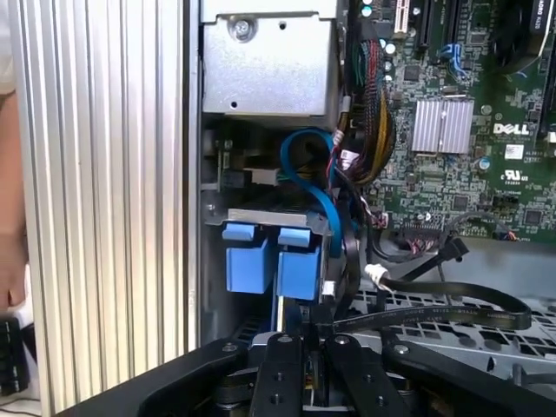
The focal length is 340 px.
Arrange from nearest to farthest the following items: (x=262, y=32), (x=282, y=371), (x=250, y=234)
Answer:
(x=282, y=371) < (x=262, y=32) < (x=250, y=234)

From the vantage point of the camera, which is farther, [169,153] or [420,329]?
[169,153]

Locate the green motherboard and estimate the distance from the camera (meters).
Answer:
(493, 193), 0.286 meters

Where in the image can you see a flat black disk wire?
(452, 309)

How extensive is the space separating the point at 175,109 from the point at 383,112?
0.221 meters

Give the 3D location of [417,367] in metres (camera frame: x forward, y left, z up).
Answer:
(0.095, -0.039, -0.043)

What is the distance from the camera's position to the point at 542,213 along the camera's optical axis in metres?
0.282

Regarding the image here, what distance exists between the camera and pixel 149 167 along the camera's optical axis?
36.5 centimetres

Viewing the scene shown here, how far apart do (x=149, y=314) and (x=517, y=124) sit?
40.7cm

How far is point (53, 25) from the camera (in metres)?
0.363

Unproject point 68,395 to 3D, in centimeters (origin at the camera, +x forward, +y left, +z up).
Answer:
(43.7, 27.1, -23.6)

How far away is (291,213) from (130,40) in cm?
28.4

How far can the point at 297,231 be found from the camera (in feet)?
0.606

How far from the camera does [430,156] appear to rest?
29.0 cm

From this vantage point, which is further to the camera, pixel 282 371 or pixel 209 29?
pixel 209 29

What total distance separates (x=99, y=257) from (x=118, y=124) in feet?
0.512

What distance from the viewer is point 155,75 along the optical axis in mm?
348

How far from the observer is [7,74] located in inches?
18.34

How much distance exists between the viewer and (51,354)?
1.423 feet
